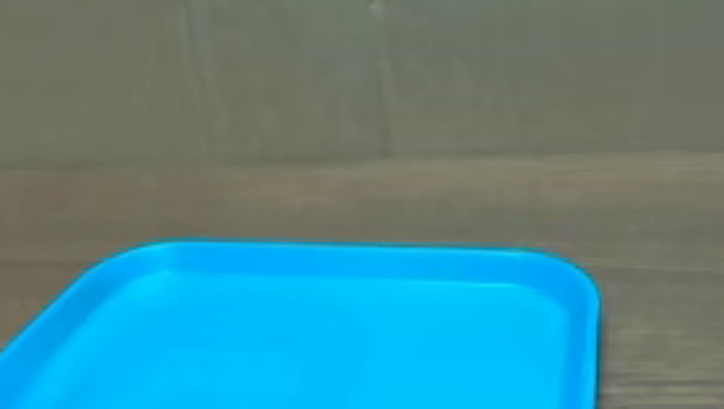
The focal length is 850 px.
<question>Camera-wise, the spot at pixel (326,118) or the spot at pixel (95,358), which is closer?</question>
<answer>The spot at pixel (95,358) is nearer.</answer>
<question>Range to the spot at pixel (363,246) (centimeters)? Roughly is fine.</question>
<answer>The camera is 49 cm from the spot at pixel (363,246).</answer>
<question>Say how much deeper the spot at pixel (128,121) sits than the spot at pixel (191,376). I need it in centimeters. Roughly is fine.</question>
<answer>Roughly 28 cm farther from the camera.</answer>
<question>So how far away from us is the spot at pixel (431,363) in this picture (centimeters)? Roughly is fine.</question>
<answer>Somewhere near 40 cm.</answer>
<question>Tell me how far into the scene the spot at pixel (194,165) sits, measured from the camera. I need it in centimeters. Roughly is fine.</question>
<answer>The camera is 69 cm from the spot at pixel (194,165).</answer>
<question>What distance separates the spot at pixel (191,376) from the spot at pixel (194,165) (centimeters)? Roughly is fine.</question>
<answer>Around 30 cm.</answer>
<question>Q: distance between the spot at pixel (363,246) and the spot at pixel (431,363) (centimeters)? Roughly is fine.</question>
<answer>Best guess: 10 cm.</answer>
